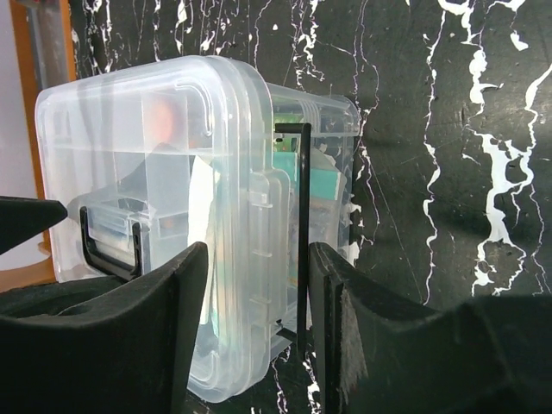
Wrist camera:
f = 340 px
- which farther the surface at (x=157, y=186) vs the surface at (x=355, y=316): surface at (x=157, y=186)
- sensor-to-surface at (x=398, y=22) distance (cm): 21.0
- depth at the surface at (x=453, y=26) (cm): 19.2
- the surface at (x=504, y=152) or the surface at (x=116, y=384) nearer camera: surface at (x=116, y=384)
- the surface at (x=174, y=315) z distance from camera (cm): 9.1
